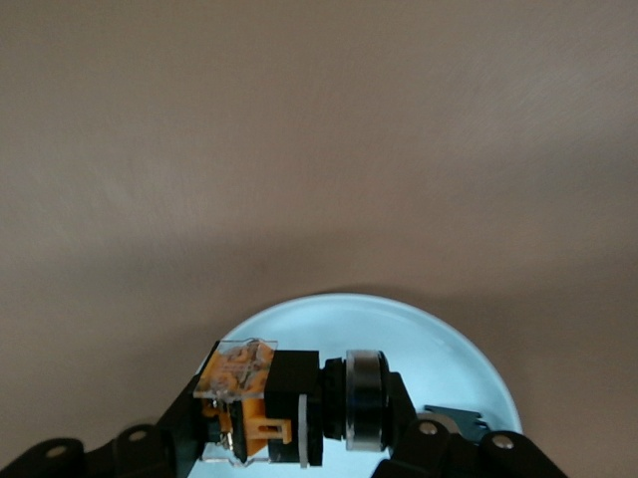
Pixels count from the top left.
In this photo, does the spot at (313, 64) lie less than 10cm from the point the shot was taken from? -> No.
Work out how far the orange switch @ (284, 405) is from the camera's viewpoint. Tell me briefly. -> Approximately 12.2cm.
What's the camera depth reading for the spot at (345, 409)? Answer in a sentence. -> The spot at (345, 409) sits about 12.7cm away.
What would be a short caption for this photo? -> Gripper holding a switch over a plate
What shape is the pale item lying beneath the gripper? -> Round
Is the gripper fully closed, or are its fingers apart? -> Its fingers are apart, with an object held between them.
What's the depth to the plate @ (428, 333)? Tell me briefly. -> 20.5cm, roughly.
